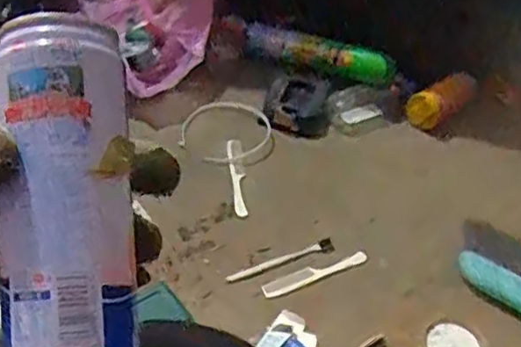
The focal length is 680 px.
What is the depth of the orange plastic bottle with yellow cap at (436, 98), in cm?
106.3
